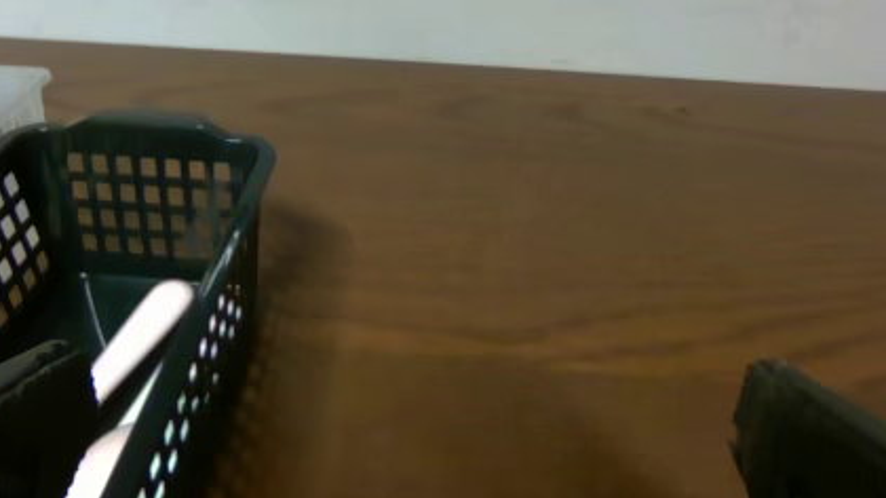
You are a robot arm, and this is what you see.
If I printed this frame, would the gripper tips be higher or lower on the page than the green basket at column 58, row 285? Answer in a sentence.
In the frame, the gripper tips appear lower than the green basket at column 58, row 285.
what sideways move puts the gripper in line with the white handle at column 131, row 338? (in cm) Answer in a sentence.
Lining my fingers up with the white handle at column 131, row 338 takes a sideways move of 12.8 cm left.
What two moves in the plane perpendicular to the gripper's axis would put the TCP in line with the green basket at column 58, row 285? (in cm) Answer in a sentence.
In the end effector's frame, pointing the fingers straight at the green basket at column 58, row 285 calls for a shift of 17.8 cm left and 13.1 cm down.
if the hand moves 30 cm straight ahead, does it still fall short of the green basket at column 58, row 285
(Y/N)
N
